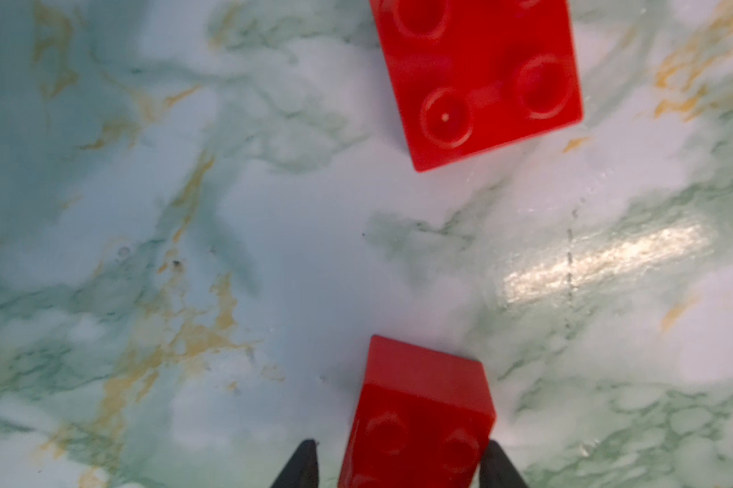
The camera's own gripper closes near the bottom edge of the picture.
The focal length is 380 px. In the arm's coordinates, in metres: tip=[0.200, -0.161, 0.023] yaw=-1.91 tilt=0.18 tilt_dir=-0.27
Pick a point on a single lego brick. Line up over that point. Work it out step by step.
Single lego brick: at (416, 432)
Where the gripper would land: (390, 461)
Gap right in the picture: about 0.005 m
Gap up in the picture: about 0.011 m
Picture right, in the arm's axes = (cos(yaw), sin(yaw)) = (cos(-1.91), sin(-1.91)) = (-0.333, -0.943)
Picture up, in the arm's axes = (-sin(yaw), cos(yaw)) = (0.943, -0.333)
Move = gap right * picture right + gap up * picture up = 0.005 * (-0.333, -0.943) + 0.011 * (0.943, -0.333) = (0.009, -0.008) m
New position = tip + move = (0.200, -0.161) + (0.009, -0.008) = (0.209, -0.169) m
Length of the move = sqrt(0.009^2 + (-0.008)^2) = 0.012 m
Lined up already (within 0.02 m)? 0.012 < 0.02, so yes
